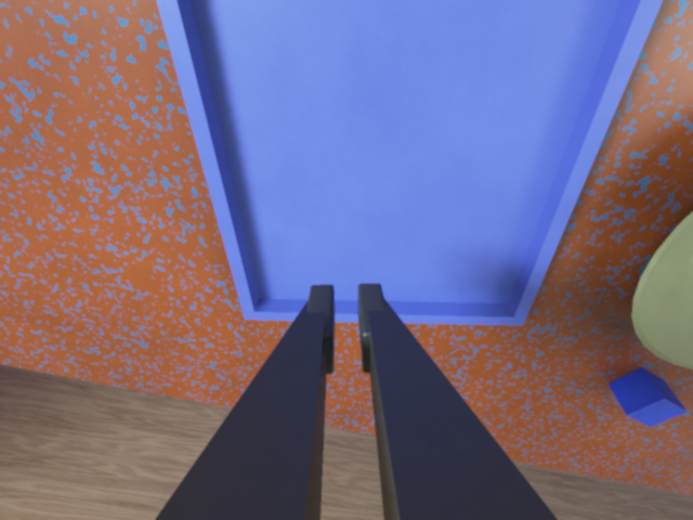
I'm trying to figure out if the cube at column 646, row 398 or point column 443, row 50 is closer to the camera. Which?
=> Point column 443, row 50
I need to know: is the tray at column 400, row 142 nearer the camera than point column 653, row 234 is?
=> Yes
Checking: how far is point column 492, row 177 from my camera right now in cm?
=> ~16.7 cm
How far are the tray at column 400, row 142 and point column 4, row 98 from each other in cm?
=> ~17.4 cm
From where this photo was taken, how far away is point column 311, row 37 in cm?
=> ~13.5 cm
